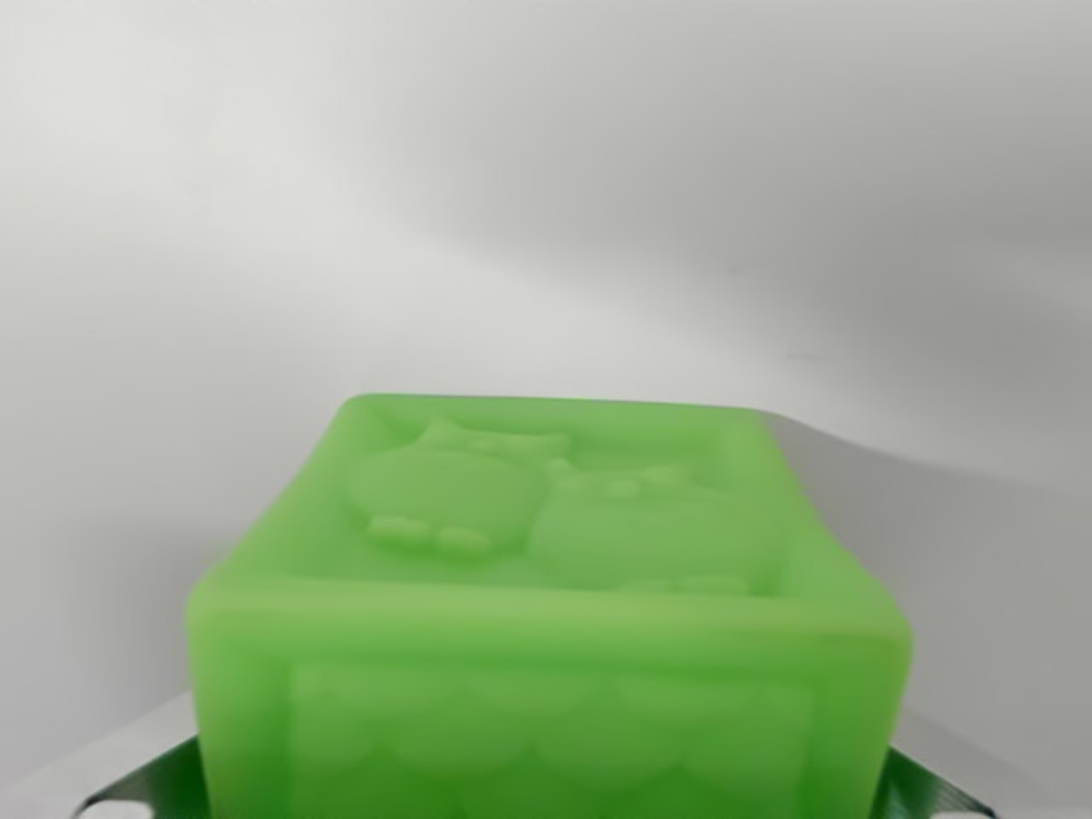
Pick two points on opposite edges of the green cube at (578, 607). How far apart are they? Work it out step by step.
Physical span ≈ 5.5 cm
Endpoints: (190, 607), (896, 607)
Span in pixels = 896 − 190 = 706 px
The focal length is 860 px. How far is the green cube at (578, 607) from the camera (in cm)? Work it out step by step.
Depth = focal length × physical span / span in pixels = 860 × 5.5 / 706 = 6.7 cm
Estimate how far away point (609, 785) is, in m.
0.073
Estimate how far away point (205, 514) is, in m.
0.116
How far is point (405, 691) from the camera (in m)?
0.069
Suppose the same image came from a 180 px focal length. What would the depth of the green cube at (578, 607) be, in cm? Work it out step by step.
Depth = focal length × physical span / span in pixels = 180 × 5.5 / 706 = 1.4 cm
